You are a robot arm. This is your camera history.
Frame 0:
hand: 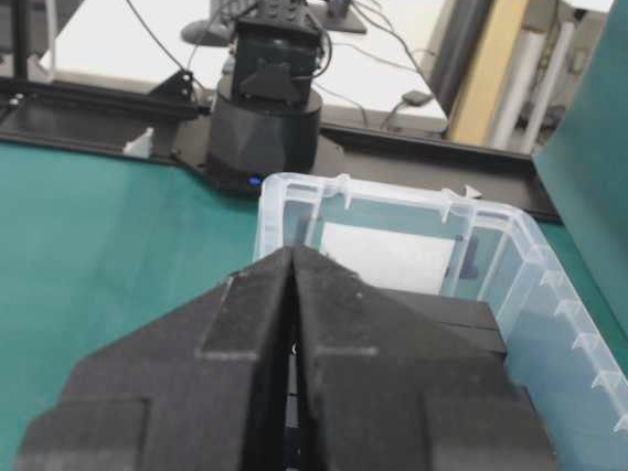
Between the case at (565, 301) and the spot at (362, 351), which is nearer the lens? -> the spot at (362, 351)
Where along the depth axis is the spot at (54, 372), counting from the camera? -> 20.1 inches
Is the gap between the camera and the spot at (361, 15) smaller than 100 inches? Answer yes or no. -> yes
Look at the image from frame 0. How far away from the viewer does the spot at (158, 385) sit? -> 3.0 inches
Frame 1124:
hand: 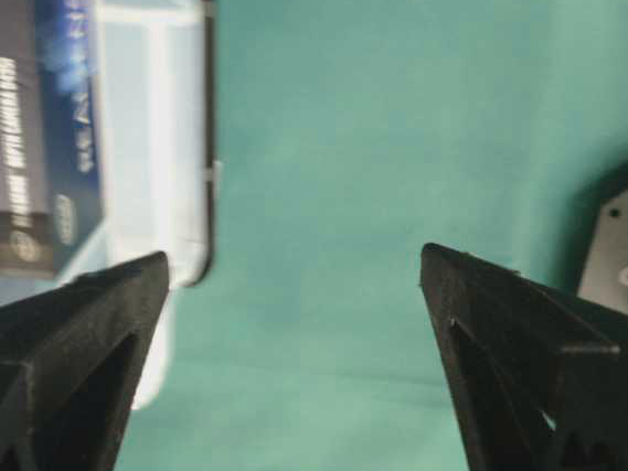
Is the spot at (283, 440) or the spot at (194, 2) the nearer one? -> the spot at (194, 2)
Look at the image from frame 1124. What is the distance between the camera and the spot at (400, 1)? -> 13.7 inches
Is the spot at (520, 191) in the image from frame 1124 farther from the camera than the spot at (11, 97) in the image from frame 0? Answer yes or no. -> no
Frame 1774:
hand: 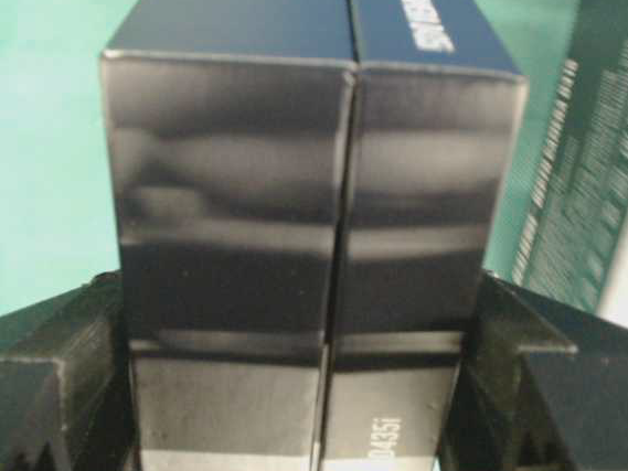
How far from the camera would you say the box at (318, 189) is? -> 3.7 inches
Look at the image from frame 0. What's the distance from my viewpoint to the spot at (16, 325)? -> 21.5 inches
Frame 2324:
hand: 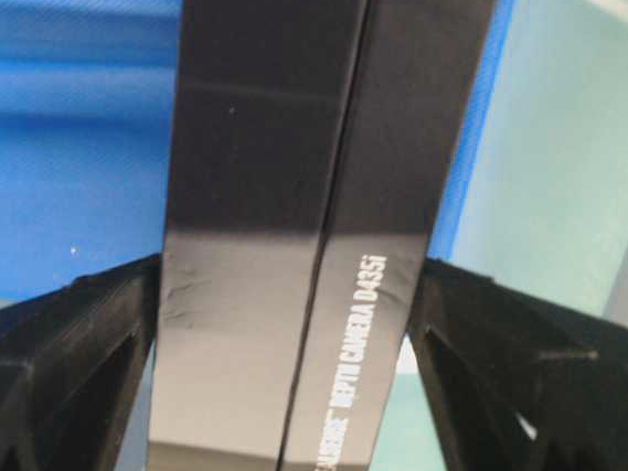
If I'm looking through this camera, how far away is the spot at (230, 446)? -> 6.0 inches
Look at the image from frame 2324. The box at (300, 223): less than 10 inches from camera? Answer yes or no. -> yes
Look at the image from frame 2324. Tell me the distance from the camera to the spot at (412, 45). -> 4.9 inches
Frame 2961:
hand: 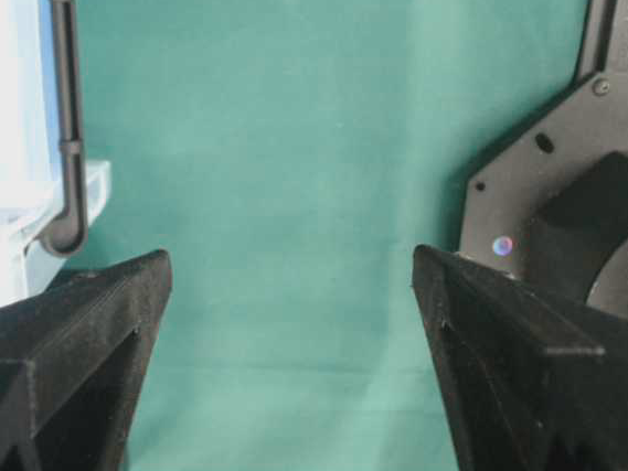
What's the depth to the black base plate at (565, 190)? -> 15.4 inches
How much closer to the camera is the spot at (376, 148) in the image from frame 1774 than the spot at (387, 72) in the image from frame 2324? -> 1.4 inches
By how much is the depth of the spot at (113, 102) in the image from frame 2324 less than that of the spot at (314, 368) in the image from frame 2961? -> 9.2 inches
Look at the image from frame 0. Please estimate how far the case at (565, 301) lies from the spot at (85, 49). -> 37.4 inches
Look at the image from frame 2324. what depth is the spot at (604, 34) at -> 9.3 inches
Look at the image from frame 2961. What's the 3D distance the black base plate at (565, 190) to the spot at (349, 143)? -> 4.7 inches
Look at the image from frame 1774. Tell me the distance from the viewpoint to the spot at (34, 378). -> 3.3 inches
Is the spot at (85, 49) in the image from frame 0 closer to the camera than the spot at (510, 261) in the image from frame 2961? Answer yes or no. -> no
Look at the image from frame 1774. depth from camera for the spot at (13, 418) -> 3.0 inches
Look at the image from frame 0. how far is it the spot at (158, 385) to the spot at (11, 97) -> 36.9 inches
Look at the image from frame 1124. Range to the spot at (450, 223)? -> 15.4 inches
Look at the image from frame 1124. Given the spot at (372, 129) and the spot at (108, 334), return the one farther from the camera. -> the spot at (372, 129)
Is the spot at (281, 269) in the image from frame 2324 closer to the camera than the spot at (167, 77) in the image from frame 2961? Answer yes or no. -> yes
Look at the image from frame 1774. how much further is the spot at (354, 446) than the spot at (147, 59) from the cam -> 1.6 inches
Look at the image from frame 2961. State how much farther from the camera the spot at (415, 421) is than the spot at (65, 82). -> 6.9 inches
